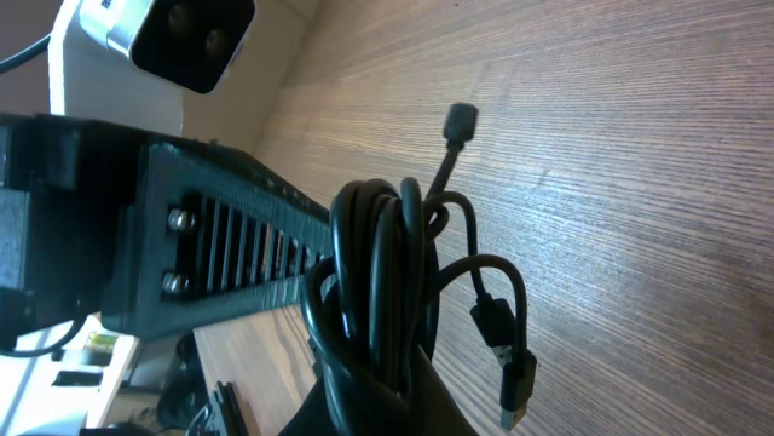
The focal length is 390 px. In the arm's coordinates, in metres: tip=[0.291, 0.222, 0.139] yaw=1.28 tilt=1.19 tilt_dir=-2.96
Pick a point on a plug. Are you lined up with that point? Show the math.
Plug: at (520, 369)
Going straight down, the gripper lands at: (624, 406)
Offset right in the image ≈ -0.003 m
Offset up in the image ≈ 0.006 m
Image right, in the arm's axes = (cos(yaw), sin(yaw)) = (cos(1.28), sin(1.28)) = (0.287, 0.958)
Image up, in the arm's axes = (-sin(yaw), cos(yaw)) = (-0.958, 0.287)
Move = offset right × image right + offset up × image up = -0.003 × (0.287, 0.958) + 0.006 × (-0.958, 0.287) = (-0.007, -0.001) m
Target = tip + move = (0.291, 0.222) + (-0.007, -0.001) = (0.284, 0.221) m
Length of the move = √((-0.007)² + (-0.001)²) = 0.007 m
Lined up (within 0.02 m)? 0.007 < 0.02, so yes
